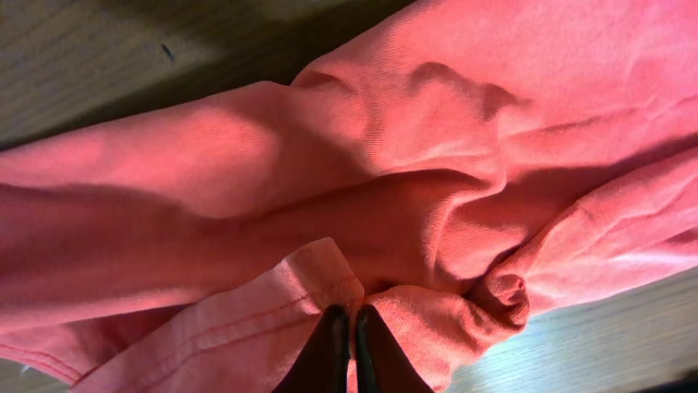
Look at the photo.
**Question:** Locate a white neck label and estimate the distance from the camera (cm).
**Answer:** not visible

